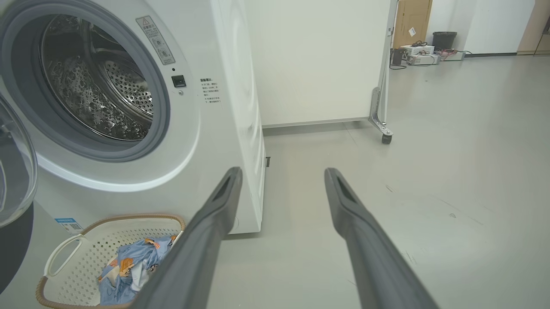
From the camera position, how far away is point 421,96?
140.3 cm

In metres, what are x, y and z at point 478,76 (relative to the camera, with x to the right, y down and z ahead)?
(1.718, -0.634, 1.709)

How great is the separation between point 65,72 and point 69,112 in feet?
0.515

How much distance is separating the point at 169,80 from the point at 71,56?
0.441 meters

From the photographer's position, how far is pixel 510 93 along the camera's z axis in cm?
131.8

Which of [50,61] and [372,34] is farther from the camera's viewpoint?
[372,34]

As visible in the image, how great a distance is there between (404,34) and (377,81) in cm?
210.0

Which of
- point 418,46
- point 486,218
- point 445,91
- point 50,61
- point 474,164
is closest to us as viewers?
point 50,61

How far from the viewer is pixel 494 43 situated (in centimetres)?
221.9

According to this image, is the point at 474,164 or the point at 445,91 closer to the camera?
the point at 474,164

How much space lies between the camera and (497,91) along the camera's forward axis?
53.90 inches

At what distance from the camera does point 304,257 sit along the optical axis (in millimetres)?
533

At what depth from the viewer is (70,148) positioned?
1.436 ft

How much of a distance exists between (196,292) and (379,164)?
88.5cm

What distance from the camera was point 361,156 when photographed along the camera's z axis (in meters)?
0.881

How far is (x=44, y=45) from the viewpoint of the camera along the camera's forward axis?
1.297 feet

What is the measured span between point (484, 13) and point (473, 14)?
0.363ft

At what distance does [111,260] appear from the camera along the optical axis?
49.6 cm

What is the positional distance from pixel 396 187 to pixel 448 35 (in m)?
2.717

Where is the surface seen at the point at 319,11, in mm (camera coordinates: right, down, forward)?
(179, -537, 805)

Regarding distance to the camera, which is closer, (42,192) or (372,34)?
(42,192)

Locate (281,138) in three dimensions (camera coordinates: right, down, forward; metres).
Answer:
(0.044, -0.071, 1.098)

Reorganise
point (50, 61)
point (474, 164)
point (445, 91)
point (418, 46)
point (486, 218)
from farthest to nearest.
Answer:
point (418, 46) > point (445, 91) > point (474, 164) > point (486, 218) > point (50, 61)
